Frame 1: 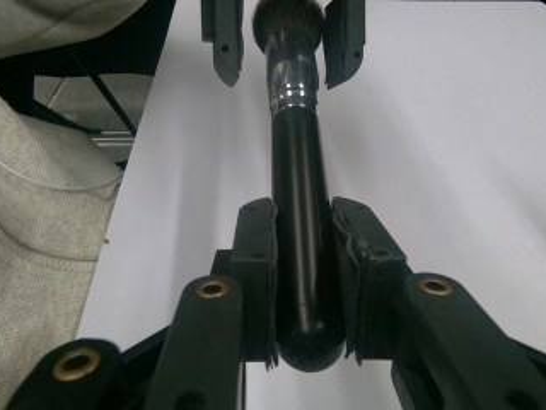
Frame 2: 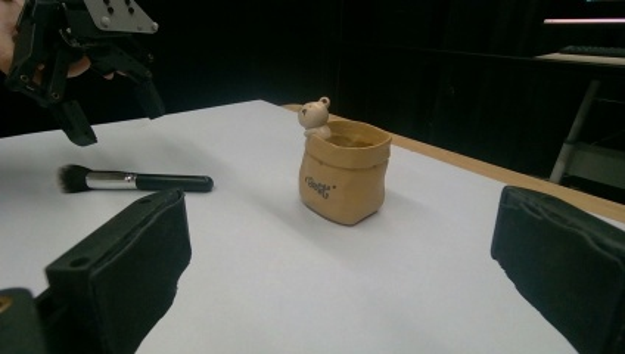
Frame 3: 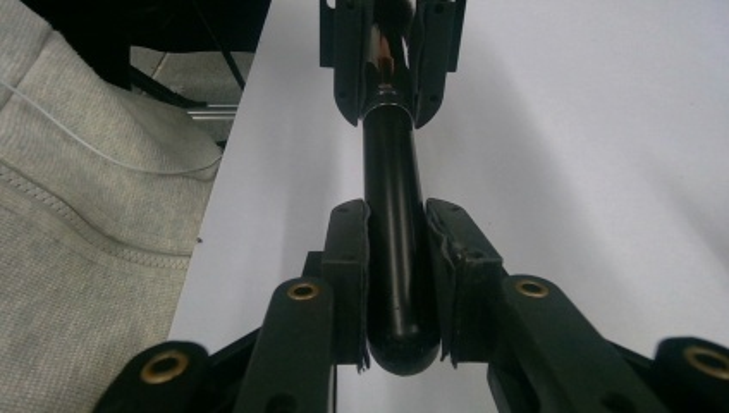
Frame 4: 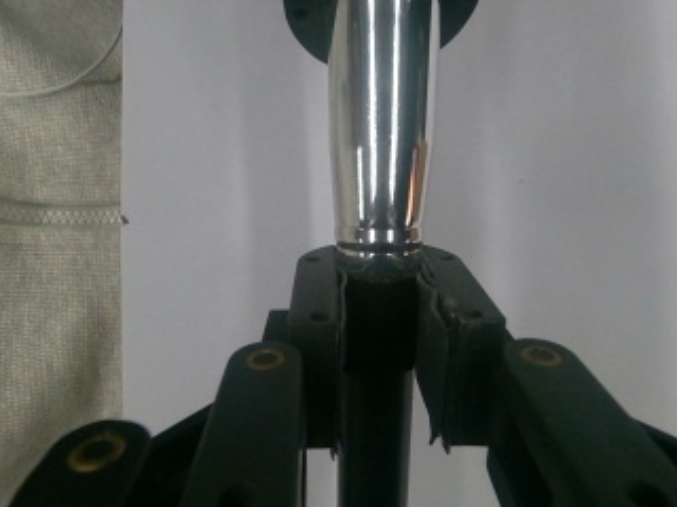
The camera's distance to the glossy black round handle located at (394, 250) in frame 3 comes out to 0.086 metres.
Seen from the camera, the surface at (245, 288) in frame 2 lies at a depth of 0.224 metres.
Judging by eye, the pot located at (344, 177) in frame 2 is 0.273 metres from the camera.
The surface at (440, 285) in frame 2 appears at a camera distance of 0.232 metres.
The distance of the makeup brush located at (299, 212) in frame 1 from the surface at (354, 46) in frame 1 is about 0.105 metres.
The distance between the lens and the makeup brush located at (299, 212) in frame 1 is 0.093 metres.
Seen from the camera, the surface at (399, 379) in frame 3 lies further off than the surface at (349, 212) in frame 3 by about 0.044 metres.
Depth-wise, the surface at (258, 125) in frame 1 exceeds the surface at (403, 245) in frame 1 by 0.074 metres.
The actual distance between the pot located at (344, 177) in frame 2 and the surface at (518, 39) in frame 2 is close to 1.897 metres.
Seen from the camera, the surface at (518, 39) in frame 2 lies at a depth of 1.671 metres.
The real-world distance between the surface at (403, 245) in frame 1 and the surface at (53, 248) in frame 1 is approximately 0.207 metres.
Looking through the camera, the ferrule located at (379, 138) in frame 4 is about 0.080 metres away.
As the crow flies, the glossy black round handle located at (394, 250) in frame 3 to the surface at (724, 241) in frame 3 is 0.195 metres.
